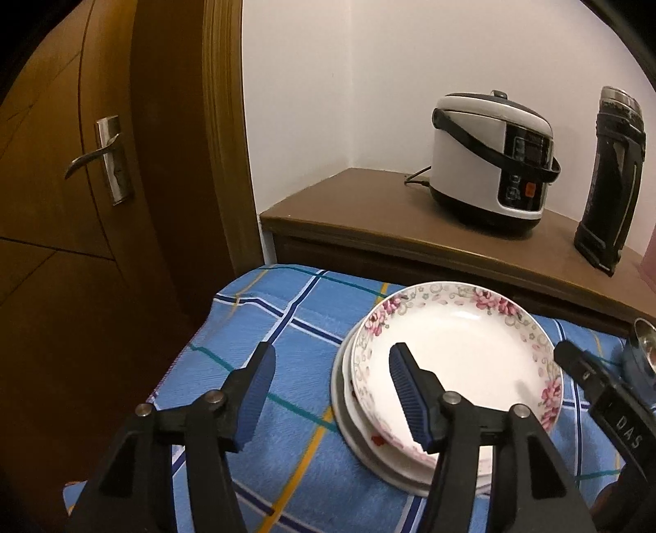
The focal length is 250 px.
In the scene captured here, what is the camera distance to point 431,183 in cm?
36.8

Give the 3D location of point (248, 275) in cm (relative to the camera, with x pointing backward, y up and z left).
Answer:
(-33.3, 0.9, 11.3)

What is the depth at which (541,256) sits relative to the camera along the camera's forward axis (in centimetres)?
26.7

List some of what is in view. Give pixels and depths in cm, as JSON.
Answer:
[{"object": "fuzzy blue plaid cloth", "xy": [301, 373], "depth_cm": 19.9}]

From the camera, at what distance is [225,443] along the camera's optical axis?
6.0cm

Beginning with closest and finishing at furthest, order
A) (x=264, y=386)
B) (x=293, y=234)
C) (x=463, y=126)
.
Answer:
(x=264, y=386)
(x=463, y=126)
(x=293, y=234)

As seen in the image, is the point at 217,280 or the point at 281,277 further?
the point at 217,280

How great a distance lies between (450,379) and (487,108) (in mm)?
320

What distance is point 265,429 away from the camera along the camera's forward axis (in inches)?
6.21

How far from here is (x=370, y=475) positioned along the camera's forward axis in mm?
130

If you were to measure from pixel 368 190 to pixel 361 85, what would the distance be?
0.34 metres

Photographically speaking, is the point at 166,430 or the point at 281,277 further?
the point at 281,277

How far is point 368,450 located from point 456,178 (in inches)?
13.48

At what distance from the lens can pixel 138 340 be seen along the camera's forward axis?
387mm

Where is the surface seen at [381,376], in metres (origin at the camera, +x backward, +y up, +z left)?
(-0.177, -0.071, -0.038)

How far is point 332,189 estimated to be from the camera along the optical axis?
1.541 feet

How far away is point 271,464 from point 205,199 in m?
0.30

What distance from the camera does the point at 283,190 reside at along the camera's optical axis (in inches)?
16.14
